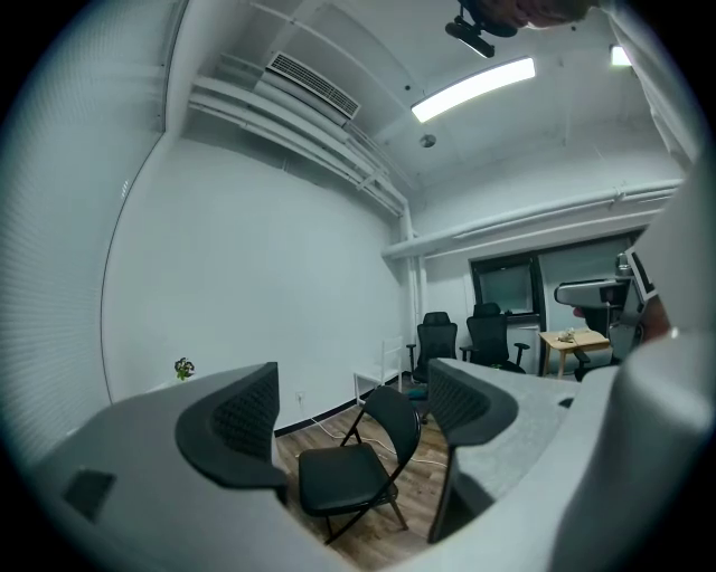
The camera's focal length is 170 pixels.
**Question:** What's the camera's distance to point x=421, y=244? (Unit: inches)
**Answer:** 83.5 inches.

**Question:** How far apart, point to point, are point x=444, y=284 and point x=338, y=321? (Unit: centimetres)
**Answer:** 166.3 centimetres.

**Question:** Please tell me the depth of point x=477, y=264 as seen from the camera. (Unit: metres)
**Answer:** 2.251 metres.

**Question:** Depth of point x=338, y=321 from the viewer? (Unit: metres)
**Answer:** 1.816 metres.

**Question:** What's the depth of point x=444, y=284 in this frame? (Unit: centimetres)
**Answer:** 235.1 centimetres.

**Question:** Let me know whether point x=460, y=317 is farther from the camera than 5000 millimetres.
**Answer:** Nope.

